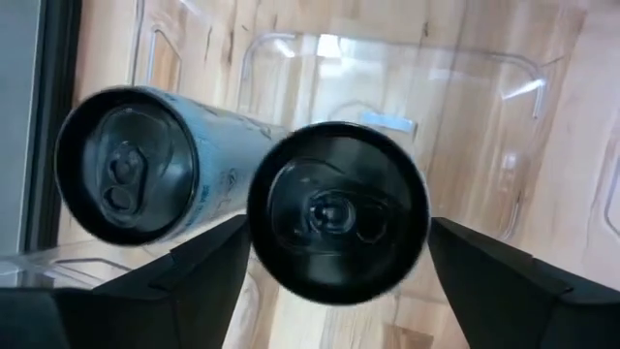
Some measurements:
Q: To find the dark-topped can at (338, 215) in the image after spotting the pale blue can at (145, 166), should I look right or left?
A: Right
Q: Suppose a robot labels objects in order along a horizontal pass, and the pale blue can at (145, 166) gets an earlier label than the dark-topped can at (338, 215). Did it start at the right or left?
A: Left
